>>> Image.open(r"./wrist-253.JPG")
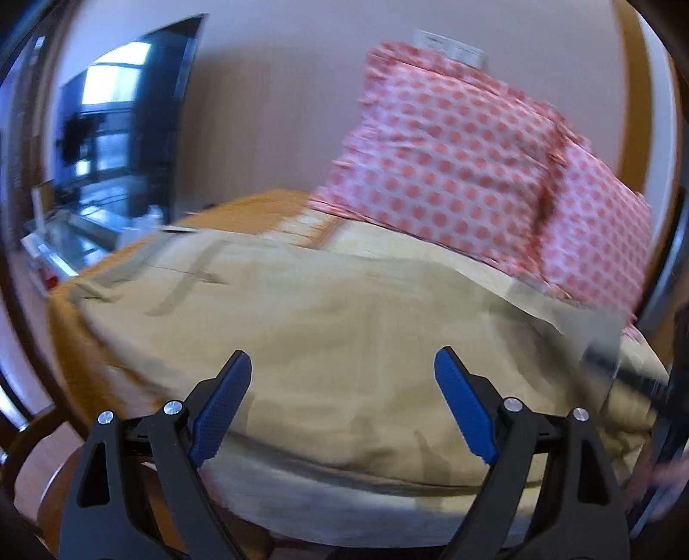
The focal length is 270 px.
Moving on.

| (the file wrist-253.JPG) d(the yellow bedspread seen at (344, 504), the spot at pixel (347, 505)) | 0.2cm |
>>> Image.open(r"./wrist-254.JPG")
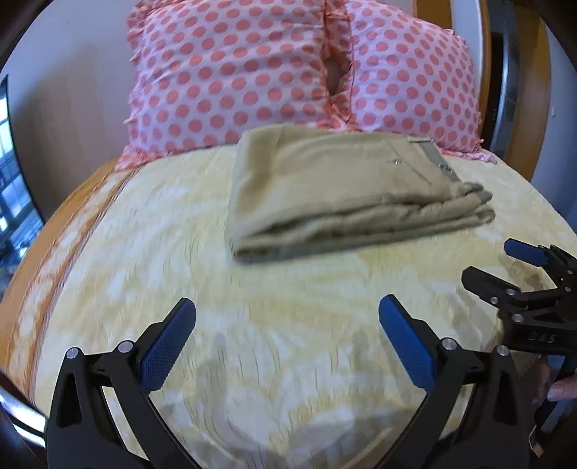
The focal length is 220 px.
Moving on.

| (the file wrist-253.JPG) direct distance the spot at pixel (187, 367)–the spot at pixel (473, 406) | 15.2cm |
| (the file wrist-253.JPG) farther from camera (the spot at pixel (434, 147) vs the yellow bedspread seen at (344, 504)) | the spot at pixel (434, 147) |
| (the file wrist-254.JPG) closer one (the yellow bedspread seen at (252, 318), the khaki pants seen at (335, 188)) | the yellow bedspread |
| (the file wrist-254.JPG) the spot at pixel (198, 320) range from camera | 13.0cm |
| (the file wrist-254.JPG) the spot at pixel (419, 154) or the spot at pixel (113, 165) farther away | the spot at pixel (113, 165) |
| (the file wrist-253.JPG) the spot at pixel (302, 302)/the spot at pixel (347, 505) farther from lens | the spot at pixel (302, 302) |
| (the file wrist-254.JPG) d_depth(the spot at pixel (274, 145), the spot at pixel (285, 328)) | 15.1cm |
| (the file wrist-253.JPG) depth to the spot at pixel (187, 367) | 13.6cm |
